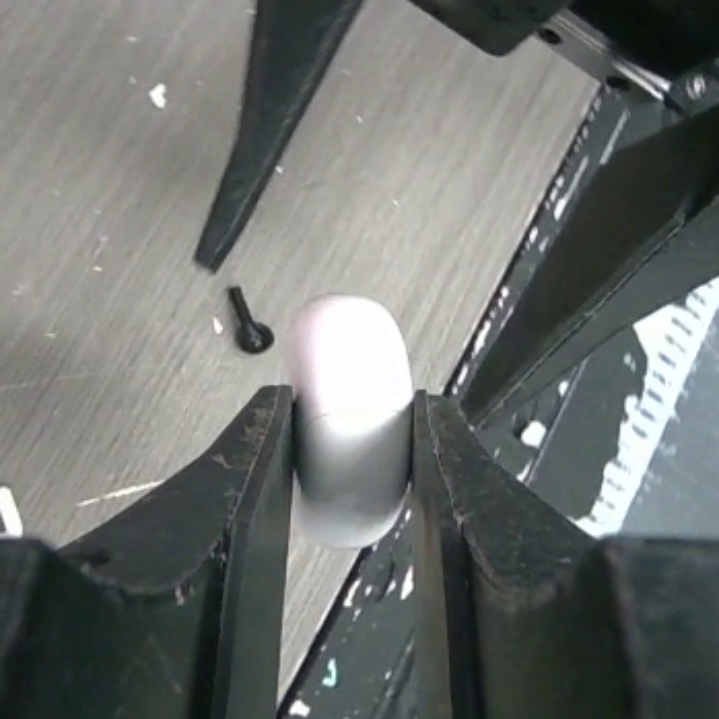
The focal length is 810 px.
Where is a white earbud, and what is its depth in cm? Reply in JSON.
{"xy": [349, 369], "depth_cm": 13.8}
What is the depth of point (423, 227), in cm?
40.6
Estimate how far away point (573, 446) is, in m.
0.430
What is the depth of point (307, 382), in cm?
13.9
